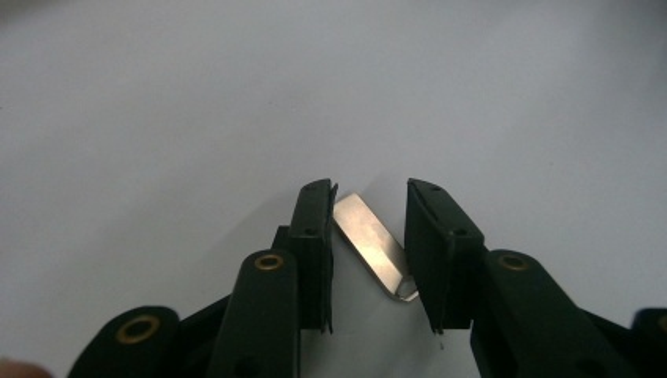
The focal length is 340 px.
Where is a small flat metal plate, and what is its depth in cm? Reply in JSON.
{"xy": [375, 243], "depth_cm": 10.9}
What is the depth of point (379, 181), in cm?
12.3
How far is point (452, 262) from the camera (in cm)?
7.0
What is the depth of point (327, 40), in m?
0.16
